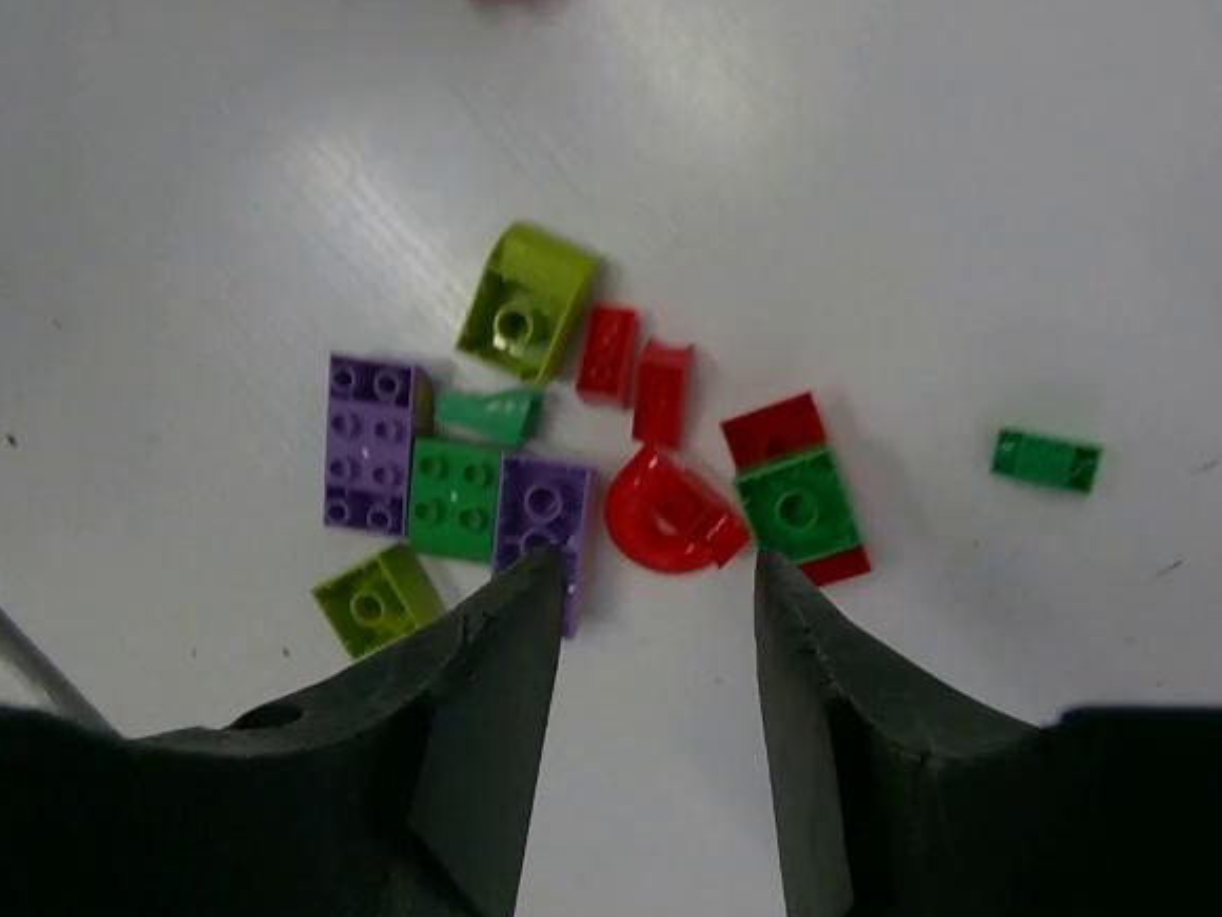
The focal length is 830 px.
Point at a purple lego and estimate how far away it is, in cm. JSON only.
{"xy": [544, 509], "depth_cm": 28.7}
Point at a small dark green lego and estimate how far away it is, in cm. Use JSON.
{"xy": [1035, 458], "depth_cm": 26.7}
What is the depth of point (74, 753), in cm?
3.7
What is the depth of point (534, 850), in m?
0.334
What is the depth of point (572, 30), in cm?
27.3
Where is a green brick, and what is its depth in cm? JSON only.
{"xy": [454, 477], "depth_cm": 28.8}
